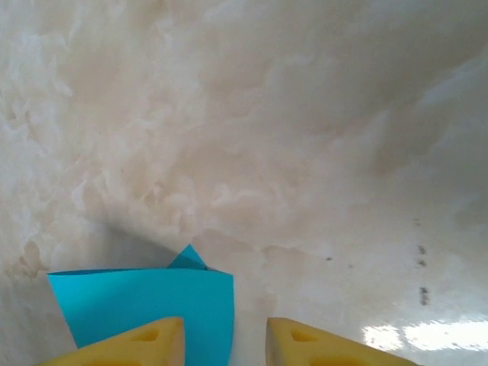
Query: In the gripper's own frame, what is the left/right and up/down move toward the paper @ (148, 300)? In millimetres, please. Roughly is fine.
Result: 37 mm left, 53 mm down.
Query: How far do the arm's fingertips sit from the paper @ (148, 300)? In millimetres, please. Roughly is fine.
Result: About 97 mm.
